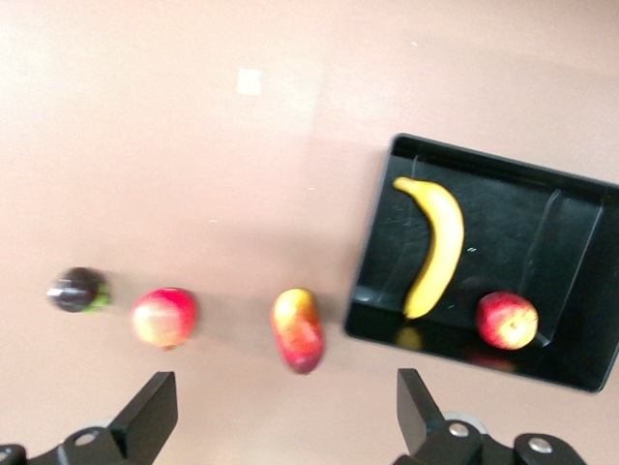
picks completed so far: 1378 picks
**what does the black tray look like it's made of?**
it looks like it's made of shiny plastic.

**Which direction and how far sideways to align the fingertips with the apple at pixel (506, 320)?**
Just about 255 mm right.

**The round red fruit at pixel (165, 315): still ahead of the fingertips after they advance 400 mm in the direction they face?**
no

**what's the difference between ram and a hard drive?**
ram holds data temporarily while the computer is running, and a hard drive keeps it even when the power is off.

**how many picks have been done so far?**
1378 picks have been done so far.

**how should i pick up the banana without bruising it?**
grip it gently around the middle and lift it without squeezing hard.

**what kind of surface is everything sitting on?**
a smooth pinkish-beige tabletop

